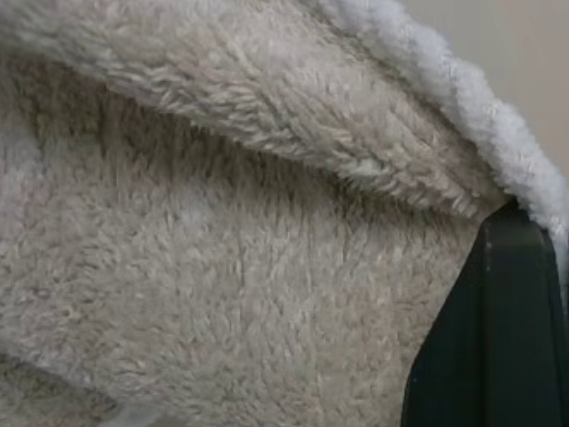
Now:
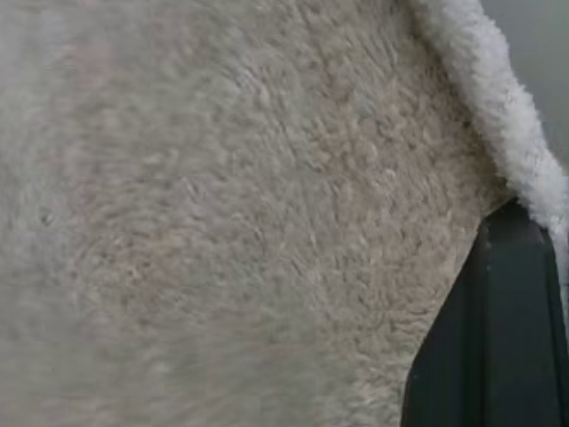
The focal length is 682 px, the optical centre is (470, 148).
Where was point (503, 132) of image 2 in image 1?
moved
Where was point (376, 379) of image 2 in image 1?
out of view
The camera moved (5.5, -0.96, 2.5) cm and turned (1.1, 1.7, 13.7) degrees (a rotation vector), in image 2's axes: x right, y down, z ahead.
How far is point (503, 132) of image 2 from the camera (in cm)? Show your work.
Same point in image 1: it moved, so can't triangulate
Depth by eye: about 8.3 cm
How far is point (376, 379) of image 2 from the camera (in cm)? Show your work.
Same point in image 1: out of view, so can't triangulate
Depth by eye: about 10.9 cm
